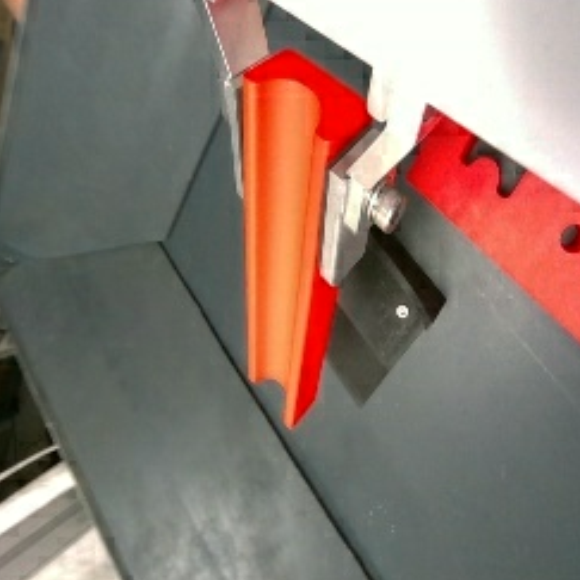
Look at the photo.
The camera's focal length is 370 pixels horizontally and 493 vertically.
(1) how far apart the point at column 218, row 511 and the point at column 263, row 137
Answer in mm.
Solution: approximately 379 mm
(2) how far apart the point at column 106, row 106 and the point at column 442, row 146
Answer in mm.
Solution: approximately 364 mm
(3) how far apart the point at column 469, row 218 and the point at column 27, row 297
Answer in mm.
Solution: approximately 534 mm
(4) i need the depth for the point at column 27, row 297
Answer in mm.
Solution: approximately 489 mm
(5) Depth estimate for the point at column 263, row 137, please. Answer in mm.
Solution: approximately 135 mm
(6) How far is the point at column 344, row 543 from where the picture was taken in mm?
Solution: approximately 422 mm
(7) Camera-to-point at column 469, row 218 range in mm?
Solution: approximately 284 mm
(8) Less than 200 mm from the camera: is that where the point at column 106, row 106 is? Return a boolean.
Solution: false
